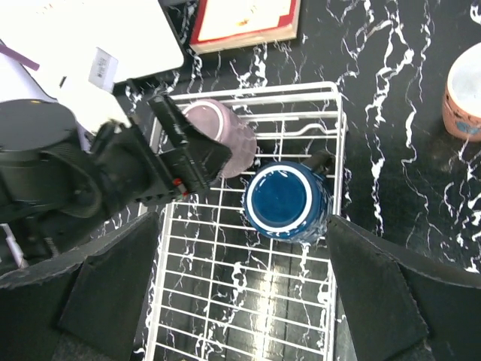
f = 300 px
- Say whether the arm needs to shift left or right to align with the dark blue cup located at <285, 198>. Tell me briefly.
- Confirmed: right.
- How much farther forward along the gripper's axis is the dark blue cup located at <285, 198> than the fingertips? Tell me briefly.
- Something like 4.0 inches.
